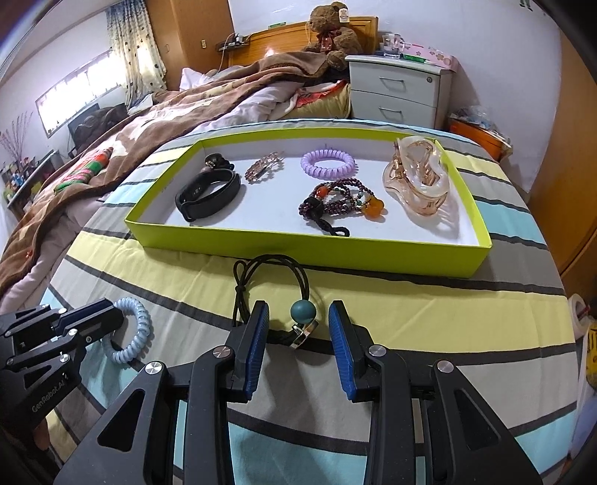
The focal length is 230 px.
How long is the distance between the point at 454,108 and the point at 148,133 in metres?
1.404

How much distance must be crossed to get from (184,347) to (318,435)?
0.093 meters

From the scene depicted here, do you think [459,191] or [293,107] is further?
[293,107]

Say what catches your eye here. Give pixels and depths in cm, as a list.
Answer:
- green tray [298,257]: 14.2 cm

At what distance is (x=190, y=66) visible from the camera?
1367 mm

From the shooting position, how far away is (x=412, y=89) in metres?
0.633

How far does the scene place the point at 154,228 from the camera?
0.492 ft

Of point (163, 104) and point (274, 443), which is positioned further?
point (163, 104)

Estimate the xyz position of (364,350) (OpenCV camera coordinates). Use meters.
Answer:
(0.026, 0.038, 0.079)

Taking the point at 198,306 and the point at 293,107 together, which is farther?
the point at 293,107

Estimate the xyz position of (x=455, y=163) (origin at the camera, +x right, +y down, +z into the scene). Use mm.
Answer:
(190, -104, 213)

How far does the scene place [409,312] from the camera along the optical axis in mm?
119

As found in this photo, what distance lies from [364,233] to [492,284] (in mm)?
106

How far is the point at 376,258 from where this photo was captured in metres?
0.127

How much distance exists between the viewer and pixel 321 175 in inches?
8.03

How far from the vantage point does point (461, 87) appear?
717 millimetres

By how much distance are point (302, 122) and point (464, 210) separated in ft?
0.887

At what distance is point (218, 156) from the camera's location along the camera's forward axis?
0.230 meters
